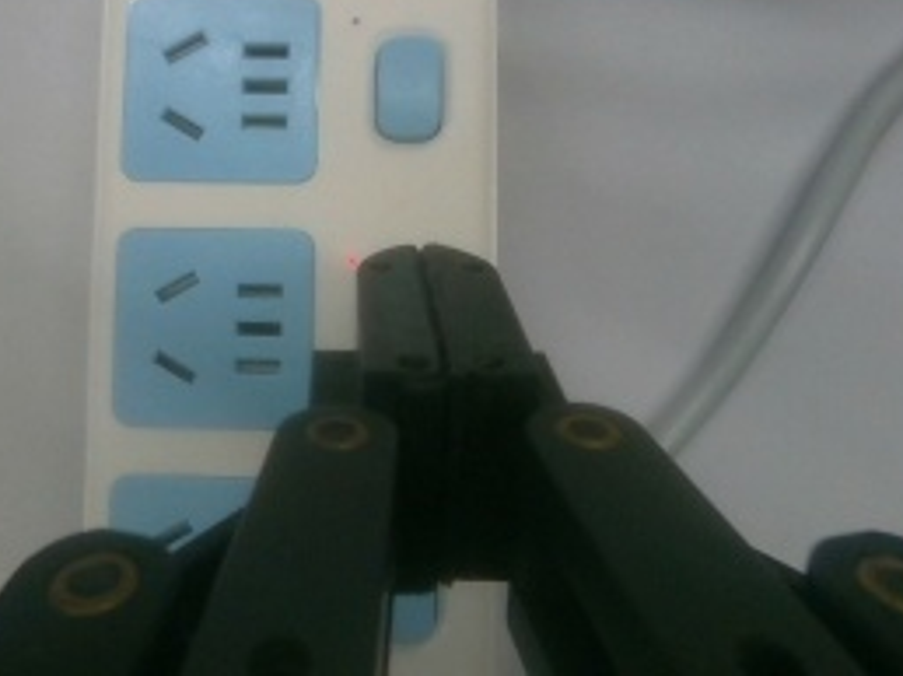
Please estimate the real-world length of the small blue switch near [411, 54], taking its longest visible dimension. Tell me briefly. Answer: Roughly 0.019 meters at its longest.
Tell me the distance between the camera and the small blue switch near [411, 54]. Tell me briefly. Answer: 0.133 meters.
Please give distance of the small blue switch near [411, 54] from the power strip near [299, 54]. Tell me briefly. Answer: Straight line: 0.020 meters.
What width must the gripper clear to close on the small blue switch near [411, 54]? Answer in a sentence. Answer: It measures about 0.012 meters.
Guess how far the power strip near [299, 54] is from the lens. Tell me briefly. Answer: Somewhere near 0.134 meters.
